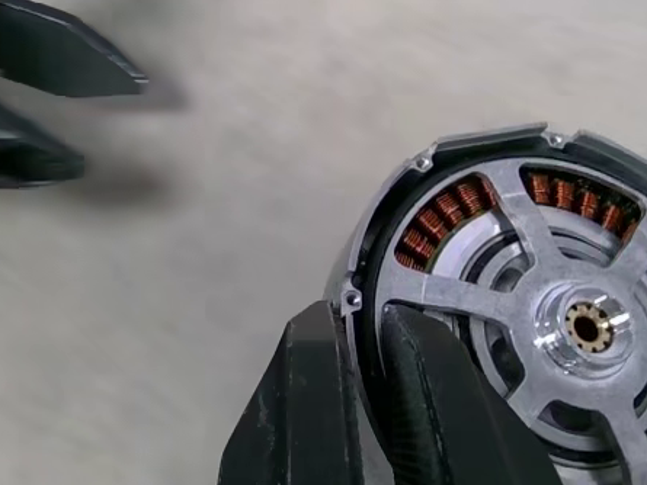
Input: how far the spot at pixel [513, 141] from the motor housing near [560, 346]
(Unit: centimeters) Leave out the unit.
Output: 4.3
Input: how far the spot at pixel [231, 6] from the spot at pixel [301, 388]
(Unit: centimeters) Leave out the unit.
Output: 18.2
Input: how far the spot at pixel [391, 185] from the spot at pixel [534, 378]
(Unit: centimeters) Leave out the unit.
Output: 4.3
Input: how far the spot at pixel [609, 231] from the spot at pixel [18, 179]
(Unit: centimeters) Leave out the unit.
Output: 14.1
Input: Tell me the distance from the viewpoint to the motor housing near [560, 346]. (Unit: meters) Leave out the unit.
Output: 0.099
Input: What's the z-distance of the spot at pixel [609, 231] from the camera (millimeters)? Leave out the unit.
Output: 116
